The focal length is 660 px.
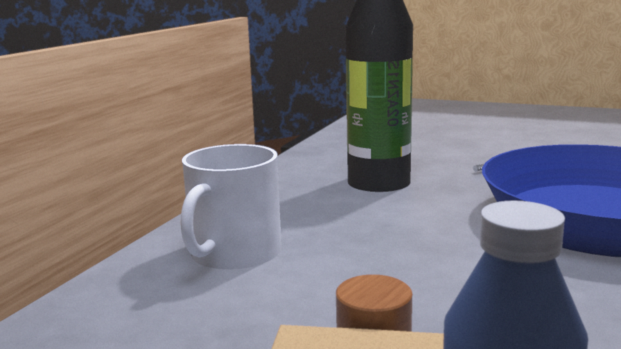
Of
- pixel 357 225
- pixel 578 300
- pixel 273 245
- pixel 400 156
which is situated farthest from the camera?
pixel 400 156

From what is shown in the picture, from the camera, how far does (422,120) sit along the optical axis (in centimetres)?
110.0

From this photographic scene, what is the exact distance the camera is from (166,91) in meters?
1.157

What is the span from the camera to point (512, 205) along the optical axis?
25.8 centimetres

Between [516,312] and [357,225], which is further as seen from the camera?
[357,225]

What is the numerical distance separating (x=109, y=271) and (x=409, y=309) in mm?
308

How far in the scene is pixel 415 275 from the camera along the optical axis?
0.553 meters

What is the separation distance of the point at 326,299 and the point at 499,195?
0.217 m

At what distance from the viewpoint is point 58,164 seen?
0.938 metres

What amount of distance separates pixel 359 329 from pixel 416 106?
34.80 inches

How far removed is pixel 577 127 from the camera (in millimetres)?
1019

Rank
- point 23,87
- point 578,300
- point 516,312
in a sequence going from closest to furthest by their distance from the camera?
1. point 516,312
2. point 578,300
3. point 23,87

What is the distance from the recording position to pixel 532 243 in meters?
0.236

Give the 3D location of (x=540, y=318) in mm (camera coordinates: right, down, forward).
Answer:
(84, 53, 239)

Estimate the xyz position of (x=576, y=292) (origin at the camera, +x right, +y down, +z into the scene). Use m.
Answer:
(0.210, 0.093, 0.517)

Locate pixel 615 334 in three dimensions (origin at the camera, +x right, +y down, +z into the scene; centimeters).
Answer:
(21.3, 11.2, 45.8)

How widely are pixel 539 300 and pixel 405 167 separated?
1.726 feet

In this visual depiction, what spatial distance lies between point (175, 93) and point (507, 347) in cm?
101.6

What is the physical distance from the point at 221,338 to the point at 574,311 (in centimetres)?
28.2

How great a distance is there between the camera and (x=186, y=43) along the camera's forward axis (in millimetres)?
1198

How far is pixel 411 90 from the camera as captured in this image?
746 millimetres

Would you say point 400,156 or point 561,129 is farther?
point 561,129

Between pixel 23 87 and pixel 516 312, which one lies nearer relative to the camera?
pixel 516 312
